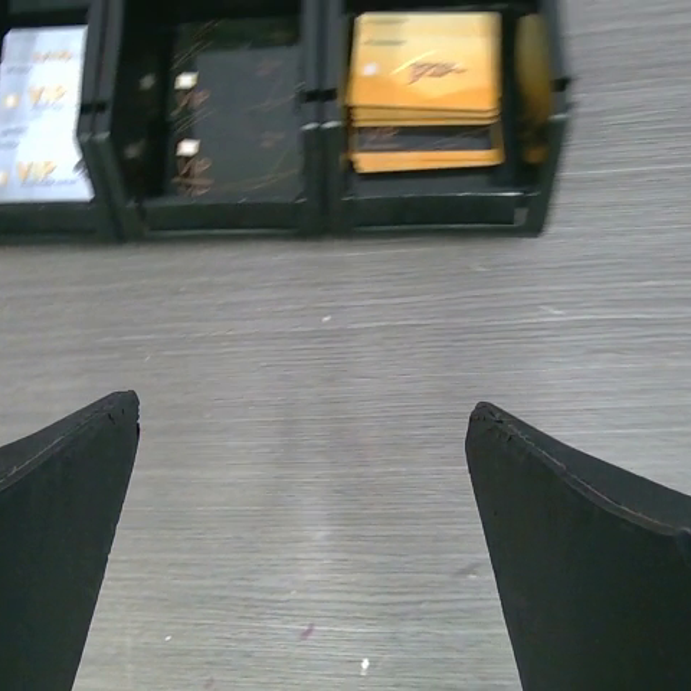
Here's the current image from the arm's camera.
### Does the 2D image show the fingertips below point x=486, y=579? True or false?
False

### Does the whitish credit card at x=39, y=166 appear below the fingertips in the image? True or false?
False

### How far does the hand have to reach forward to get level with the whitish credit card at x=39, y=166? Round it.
24cm

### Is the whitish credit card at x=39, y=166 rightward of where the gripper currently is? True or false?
False

